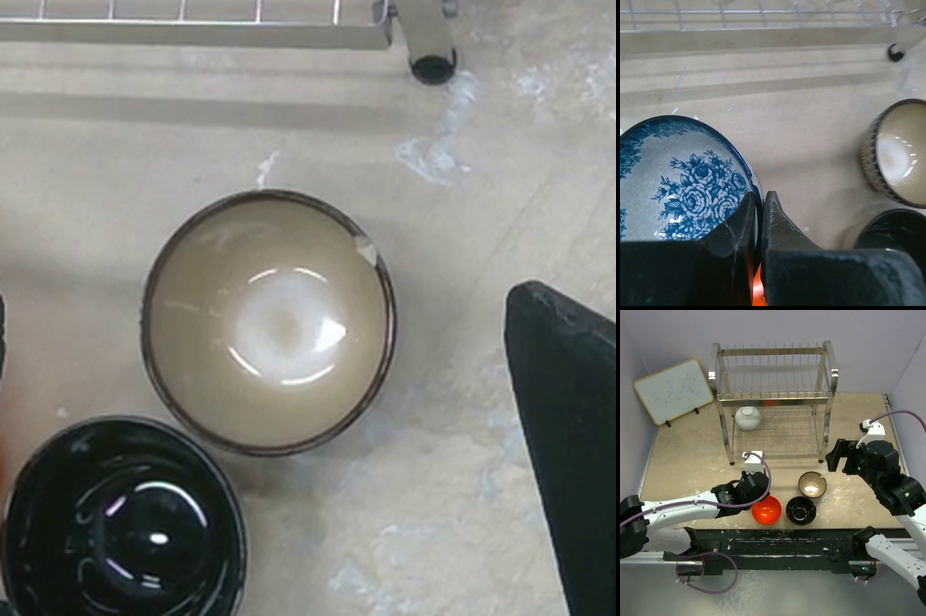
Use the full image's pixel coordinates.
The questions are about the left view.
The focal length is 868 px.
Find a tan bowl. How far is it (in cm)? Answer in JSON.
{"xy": [269, 319], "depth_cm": 41.7}
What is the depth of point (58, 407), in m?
0.447
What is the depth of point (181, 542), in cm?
40.2
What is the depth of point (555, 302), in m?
0.129
